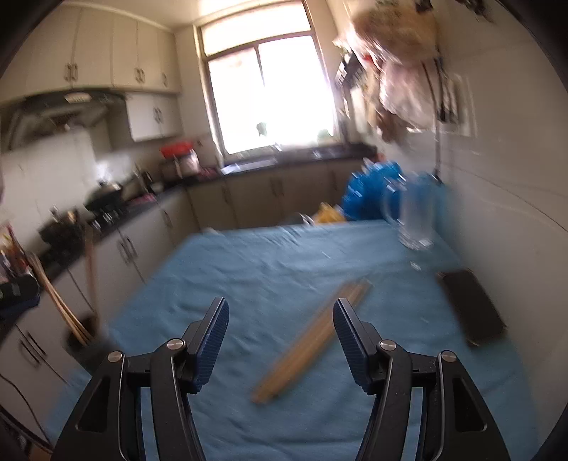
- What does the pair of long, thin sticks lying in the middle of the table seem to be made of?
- They seem to be made of wood.
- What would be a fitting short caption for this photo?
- Robot gripper facing a kitchen table
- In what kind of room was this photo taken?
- A kitchen
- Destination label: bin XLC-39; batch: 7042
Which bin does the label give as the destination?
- XLC-39
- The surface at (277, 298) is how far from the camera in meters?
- 0.356 metres
